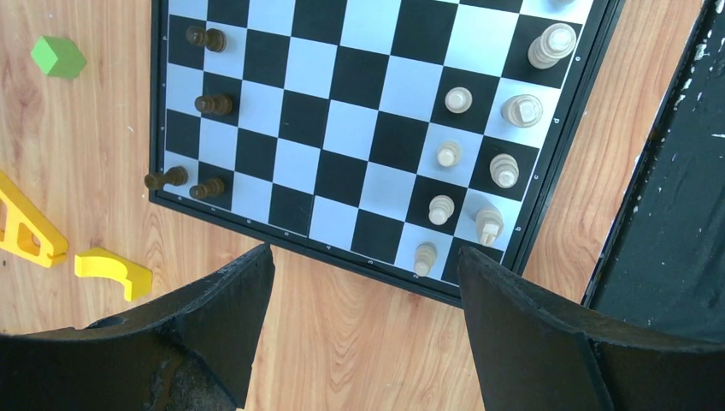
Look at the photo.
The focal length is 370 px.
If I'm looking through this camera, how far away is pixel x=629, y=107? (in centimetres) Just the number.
22.5
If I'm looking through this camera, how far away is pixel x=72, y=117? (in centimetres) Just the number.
36.3
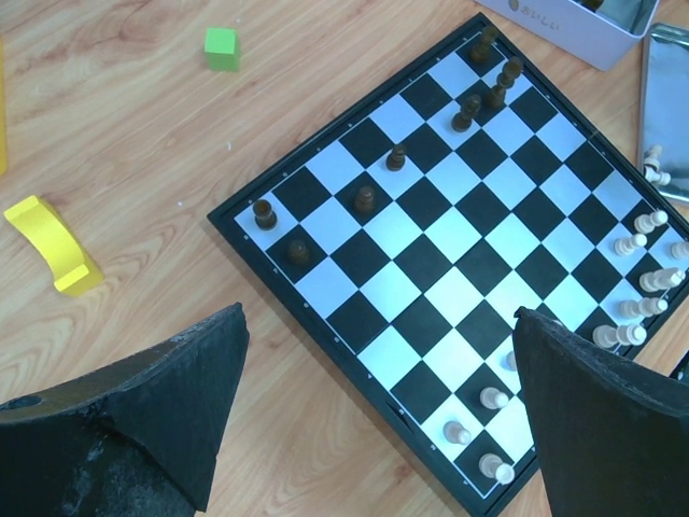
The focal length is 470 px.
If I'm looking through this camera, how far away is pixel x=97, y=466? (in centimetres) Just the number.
7.4
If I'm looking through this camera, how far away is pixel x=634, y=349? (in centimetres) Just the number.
36.4
